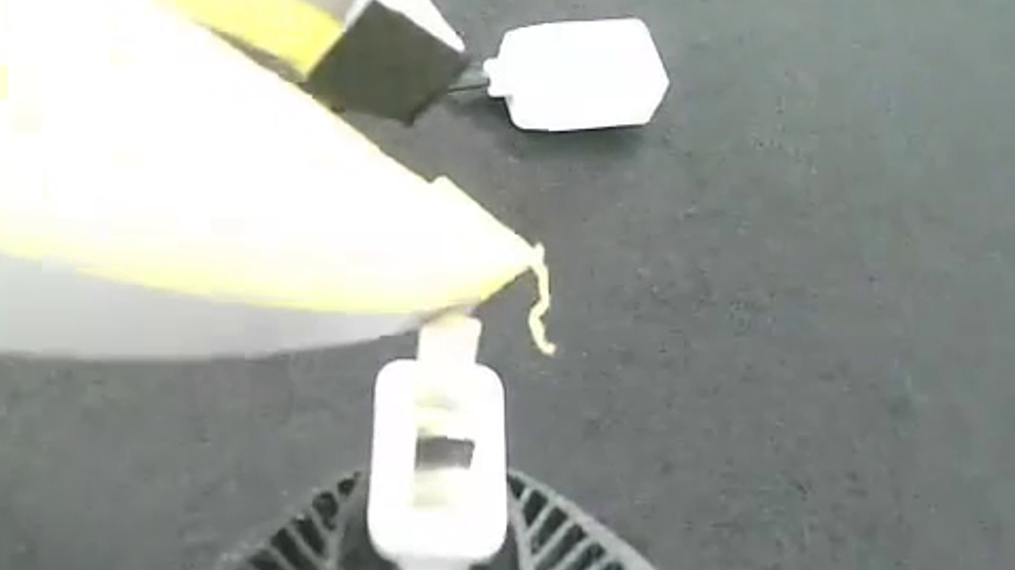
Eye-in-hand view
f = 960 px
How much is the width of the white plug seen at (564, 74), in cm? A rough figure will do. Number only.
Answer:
3
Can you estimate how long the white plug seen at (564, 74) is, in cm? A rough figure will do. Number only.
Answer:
5
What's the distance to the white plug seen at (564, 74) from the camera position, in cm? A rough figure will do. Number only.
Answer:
29
